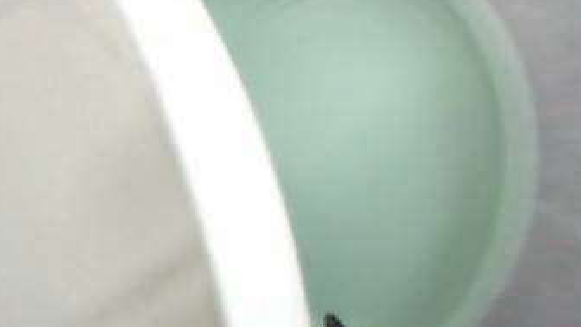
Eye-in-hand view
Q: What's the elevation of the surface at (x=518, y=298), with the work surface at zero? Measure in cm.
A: 0 cm.
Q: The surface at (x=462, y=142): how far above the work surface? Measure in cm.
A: 12 cm.
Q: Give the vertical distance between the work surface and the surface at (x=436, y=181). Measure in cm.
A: 10 cm.
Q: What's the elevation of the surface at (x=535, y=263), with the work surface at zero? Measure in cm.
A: 0 cm.
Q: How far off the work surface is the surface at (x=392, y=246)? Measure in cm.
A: 7 cm.
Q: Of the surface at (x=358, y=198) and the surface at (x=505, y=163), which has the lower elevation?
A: The surface at (x=358, y=198).
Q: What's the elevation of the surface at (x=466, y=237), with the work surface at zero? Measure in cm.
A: 10 cm.
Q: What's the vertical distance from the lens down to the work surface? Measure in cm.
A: 35 cm.
